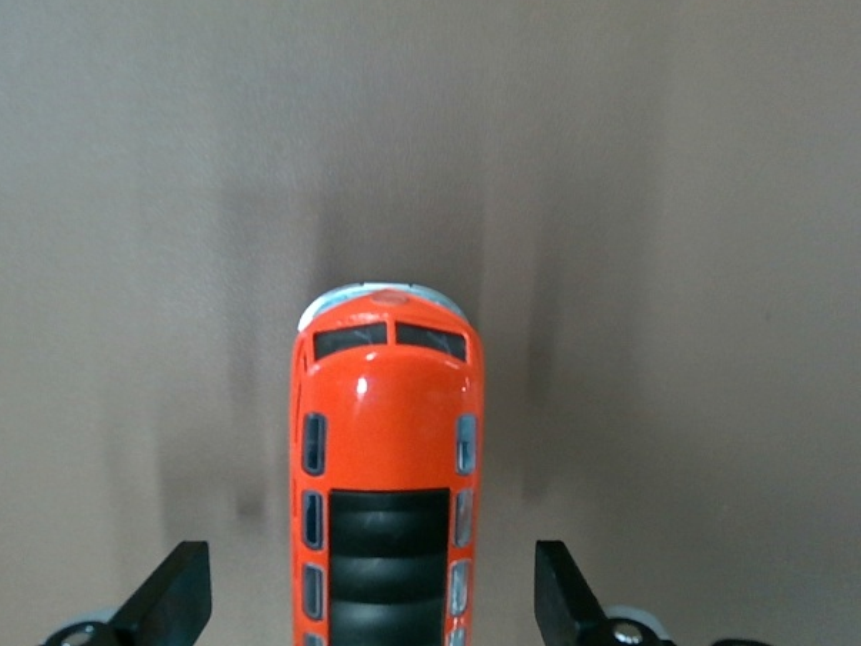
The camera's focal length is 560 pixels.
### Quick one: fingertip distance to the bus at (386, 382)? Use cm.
6.7

